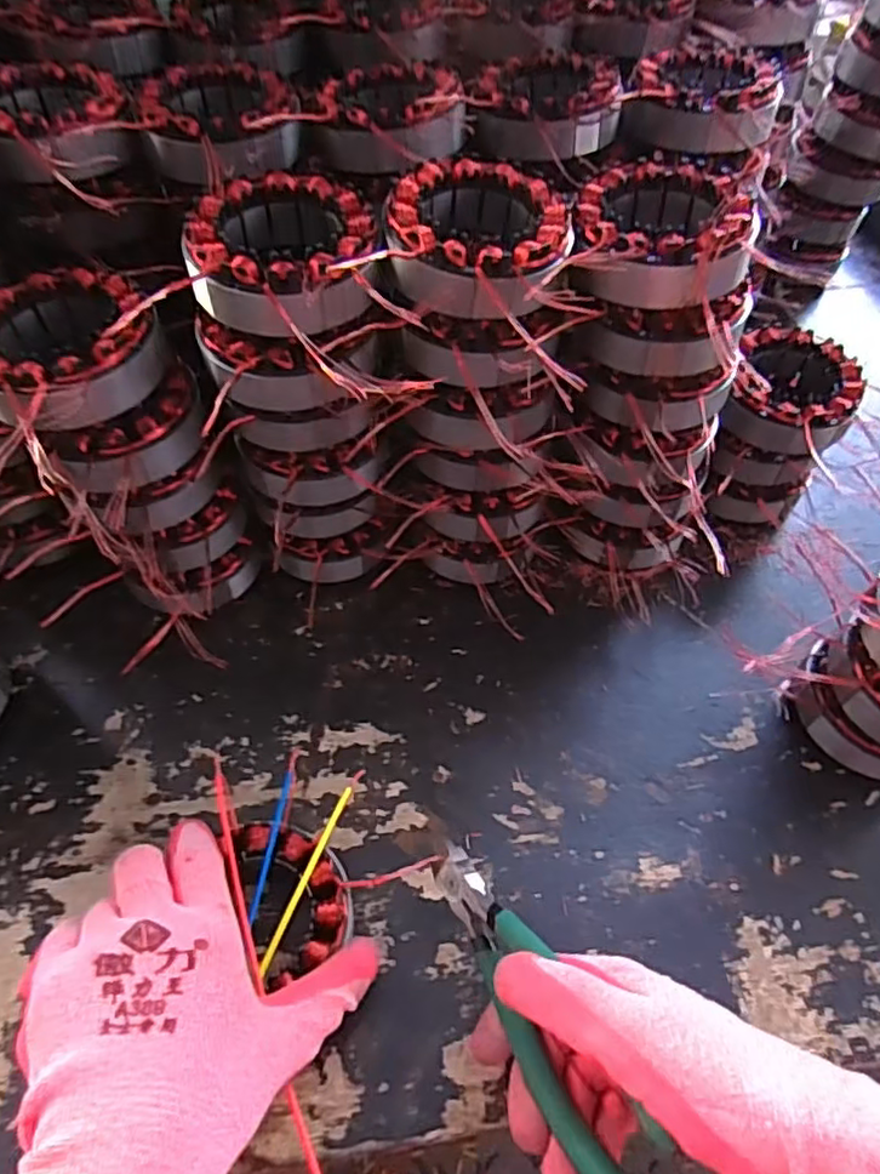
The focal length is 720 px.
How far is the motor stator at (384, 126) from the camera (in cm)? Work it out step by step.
Edges: (303, 117), (465, 117)
Actual size ≈ 9.4 cm
Size in the image = 465 - 303 = 162 px
Distance from the camera = focal length * actual size / size in the image = 720 * 9.4 / 162 = 41.8 cm
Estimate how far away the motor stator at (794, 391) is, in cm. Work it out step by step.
Edges: (735, 378), (856, 412)
Actual size ≈ 8.0 cm
Size in the image = sqrt((856 - 735)^2 + (412 - 378)^2) = 126 px
Distance from the camera = focal length * actual size / size in the image = 720 * 8.0 / 126 = 45.7 cm
